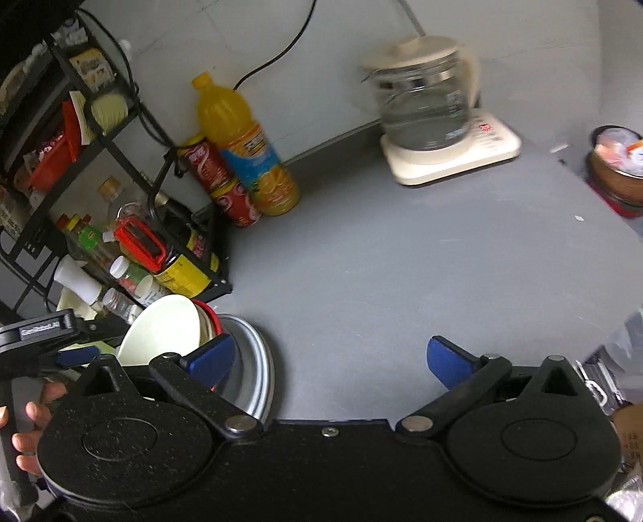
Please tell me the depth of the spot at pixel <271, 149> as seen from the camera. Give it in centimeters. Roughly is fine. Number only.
44

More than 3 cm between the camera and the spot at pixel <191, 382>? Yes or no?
yes

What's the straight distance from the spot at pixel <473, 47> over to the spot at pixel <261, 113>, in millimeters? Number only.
421

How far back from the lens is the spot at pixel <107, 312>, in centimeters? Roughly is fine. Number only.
45

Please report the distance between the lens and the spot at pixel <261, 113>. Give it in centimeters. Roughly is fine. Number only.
45

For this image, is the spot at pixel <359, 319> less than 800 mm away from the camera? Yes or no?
yes

